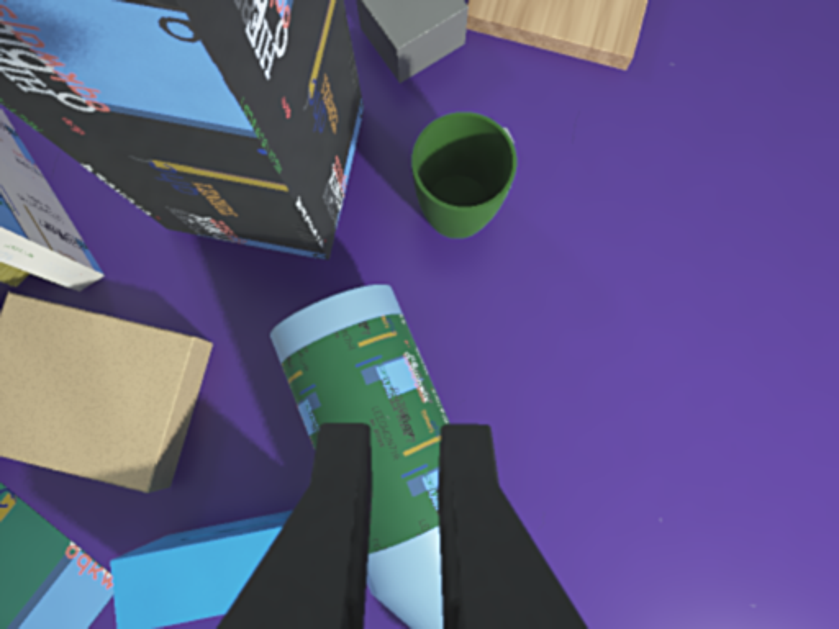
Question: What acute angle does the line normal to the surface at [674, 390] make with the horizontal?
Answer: 90 deg.

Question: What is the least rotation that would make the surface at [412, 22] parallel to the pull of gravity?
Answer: 90 deg.

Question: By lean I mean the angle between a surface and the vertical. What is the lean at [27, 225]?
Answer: 0 deg.

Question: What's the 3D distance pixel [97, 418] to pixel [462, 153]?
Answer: 22.3 centimeters.

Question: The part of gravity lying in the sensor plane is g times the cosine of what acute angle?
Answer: 80 deg.

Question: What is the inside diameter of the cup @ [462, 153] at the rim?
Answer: 4.4 centimeters.

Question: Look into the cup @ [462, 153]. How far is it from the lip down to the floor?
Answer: 5.9 centimeters.

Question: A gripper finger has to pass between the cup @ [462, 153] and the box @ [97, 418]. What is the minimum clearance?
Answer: 12.9 centimeters.

